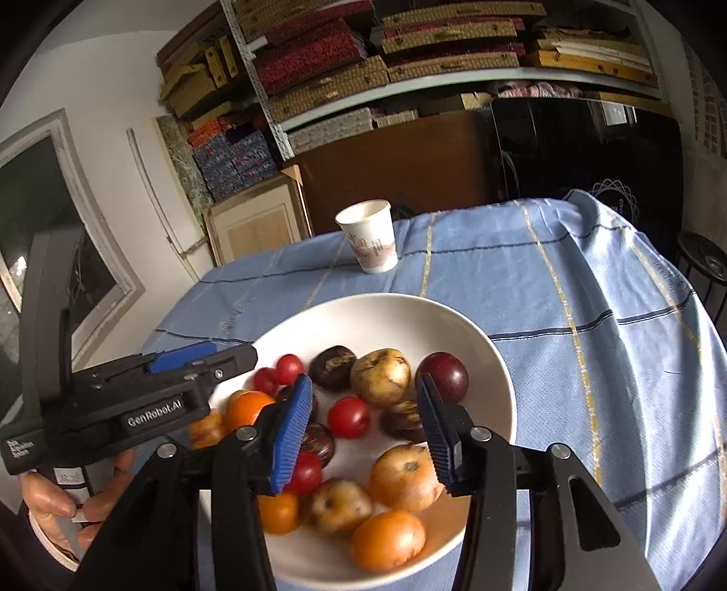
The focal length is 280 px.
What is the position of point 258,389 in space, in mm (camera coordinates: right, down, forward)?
(-96, 71, 231)

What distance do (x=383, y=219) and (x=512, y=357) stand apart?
22.2cm

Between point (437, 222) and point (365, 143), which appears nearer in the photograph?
point (437, 222)

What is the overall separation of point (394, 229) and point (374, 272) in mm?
109

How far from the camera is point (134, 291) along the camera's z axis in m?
1.021

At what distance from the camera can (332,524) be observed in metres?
0.122

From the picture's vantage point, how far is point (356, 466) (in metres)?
0.179

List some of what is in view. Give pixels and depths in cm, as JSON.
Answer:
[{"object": "dark brown fruit", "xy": [402, 420], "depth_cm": 16.4}, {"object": "white paper cup", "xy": [370, 236], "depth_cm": 34.3}, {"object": "white plate", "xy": [481, 350], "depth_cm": 19.3}]

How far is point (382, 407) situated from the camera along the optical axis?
7.62 inches

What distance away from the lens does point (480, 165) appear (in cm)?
92.9

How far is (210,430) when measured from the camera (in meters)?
0.174

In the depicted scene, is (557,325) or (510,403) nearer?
(510,403)

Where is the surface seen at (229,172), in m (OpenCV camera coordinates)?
(-0.751, -0.764, 1.282)

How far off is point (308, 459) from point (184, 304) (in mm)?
527

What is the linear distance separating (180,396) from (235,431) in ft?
0.154

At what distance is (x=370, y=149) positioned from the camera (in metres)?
1.016

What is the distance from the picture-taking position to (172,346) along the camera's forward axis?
0.404m

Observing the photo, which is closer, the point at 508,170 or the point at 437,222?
the point at 437,222
